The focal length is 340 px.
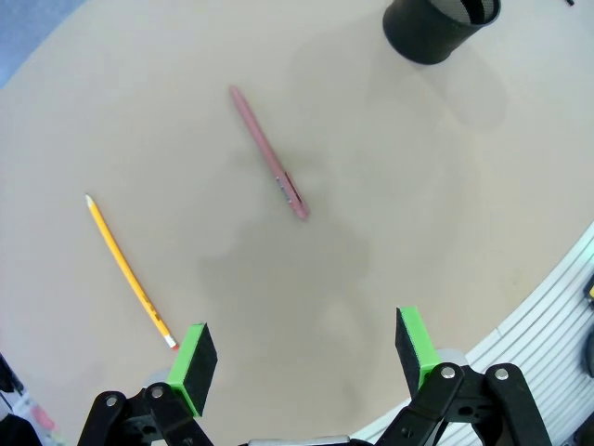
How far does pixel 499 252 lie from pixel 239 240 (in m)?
0.28

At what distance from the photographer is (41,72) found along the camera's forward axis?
11.03 inches

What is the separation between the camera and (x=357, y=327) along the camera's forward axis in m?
0.33

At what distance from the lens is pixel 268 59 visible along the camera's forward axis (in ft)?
0.97

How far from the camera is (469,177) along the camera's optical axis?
318 mm

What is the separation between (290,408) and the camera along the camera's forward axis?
1.100ft

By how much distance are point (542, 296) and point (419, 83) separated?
1.467ft

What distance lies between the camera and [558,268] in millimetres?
479

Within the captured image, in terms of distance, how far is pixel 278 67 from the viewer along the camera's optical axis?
297 millimetres

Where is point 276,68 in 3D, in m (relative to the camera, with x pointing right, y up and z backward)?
(-0.023, 0.158, -0.297)

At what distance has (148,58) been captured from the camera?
0.947 ft

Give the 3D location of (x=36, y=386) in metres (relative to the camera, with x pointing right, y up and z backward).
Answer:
(-0.359, -0.211, -0.319)

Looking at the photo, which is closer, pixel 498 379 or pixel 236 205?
pixel 498 379

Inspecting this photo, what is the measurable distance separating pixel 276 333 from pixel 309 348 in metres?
0.04

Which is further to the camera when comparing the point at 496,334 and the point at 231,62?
the point at 496,334

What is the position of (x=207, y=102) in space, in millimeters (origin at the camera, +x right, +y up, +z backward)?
(-89, 124, -298)

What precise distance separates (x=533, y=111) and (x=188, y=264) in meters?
0.42

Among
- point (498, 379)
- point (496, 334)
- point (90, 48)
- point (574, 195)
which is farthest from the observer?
point (496, 334)

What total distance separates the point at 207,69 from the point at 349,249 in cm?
22.5

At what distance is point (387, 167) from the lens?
0.31 m

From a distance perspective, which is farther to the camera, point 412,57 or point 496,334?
point 496,334

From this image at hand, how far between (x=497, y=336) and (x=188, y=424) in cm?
55.9

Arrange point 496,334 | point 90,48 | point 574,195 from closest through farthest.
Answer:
point 90,48
point 574,195
point 496,334
